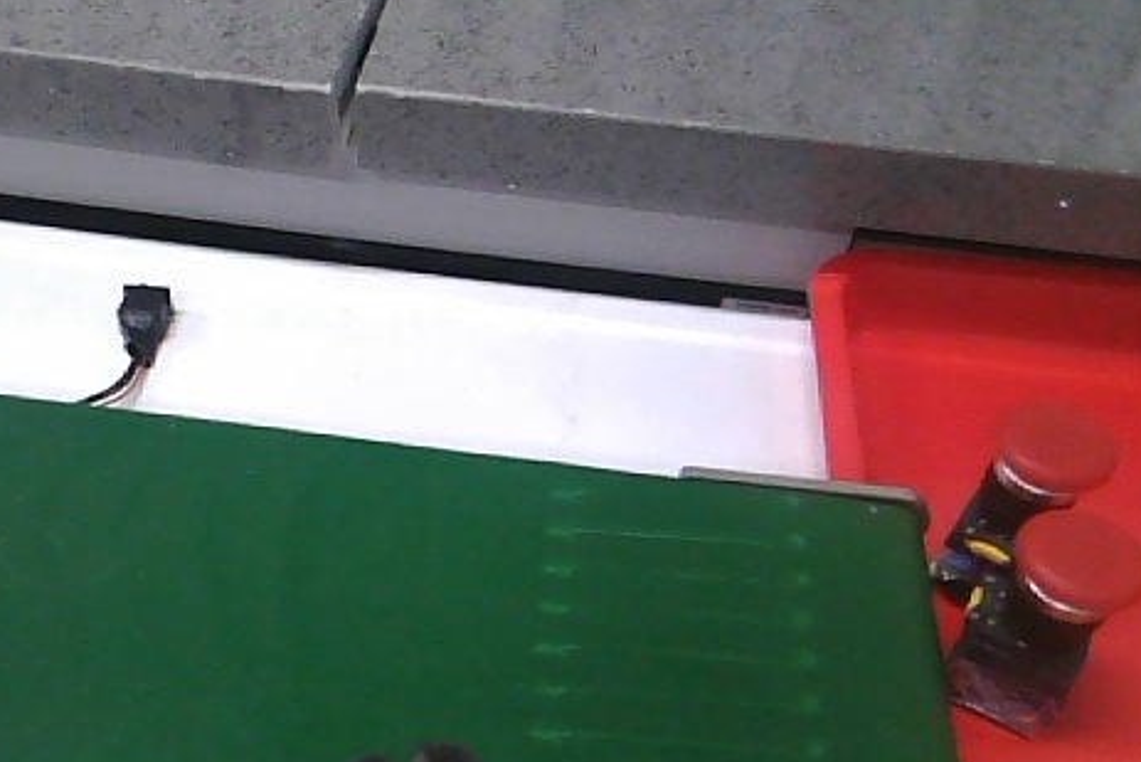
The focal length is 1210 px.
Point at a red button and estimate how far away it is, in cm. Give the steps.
Pixel: (1085, 568)
Endpoints: (1041, 516), (1121, 607)
Size in pixels = sqrt((1121 - 1041)^2 + (607 - 516)^2) = 121 px
Actual size ≈ 3.4 cm
Depth = focal length * actual size / size in pixels = 1210 * 3.4 / 121 = 34.0 cm
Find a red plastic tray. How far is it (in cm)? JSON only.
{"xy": [932, 341], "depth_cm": 53.4}
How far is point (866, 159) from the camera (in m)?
0.480
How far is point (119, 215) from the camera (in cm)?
60.4
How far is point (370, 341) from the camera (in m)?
0.542
